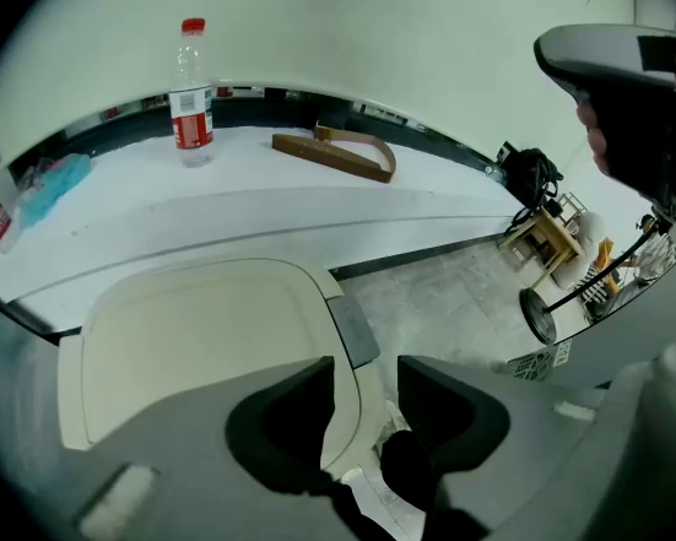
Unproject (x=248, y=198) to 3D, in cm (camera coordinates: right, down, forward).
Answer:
(-13.8, -10.9, 26.3)

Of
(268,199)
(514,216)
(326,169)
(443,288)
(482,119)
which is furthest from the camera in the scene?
(514,216)

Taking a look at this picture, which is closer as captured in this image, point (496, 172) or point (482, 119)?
point (482, 119)

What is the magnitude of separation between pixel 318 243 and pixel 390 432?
498mm

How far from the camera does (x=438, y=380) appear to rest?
60 millimetres

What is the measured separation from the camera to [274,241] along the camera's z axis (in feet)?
1.169

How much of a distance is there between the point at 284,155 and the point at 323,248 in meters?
0.220

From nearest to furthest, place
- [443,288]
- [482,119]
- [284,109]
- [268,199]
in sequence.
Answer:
[268,199], [284,109], [482,119], [443,288]

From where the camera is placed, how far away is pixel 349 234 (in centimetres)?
43.5

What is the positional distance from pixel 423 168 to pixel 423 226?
0.594 feet

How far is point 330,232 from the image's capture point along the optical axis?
40.1cm

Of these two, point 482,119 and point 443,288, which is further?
point 443,288

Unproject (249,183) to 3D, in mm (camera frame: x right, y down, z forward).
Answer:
(-138, -133, 260)

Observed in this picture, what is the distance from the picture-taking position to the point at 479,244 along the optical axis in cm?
101.4

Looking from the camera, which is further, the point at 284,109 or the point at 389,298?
the point at 389,298

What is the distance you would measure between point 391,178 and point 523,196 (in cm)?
105.0

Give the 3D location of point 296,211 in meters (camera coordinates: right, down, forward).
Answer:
(-0.075, -0.104, 0.320)

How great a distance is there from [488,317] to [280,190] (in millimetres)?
965

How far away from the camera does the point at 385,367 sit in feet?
1.694

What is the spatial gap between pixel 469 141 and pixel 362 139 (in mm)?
439

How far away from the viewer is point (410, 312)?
64.3 centimetres

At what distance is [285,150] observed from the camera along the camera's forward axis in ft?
1.078

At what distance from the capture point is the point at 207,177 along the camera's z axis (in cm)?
24.8
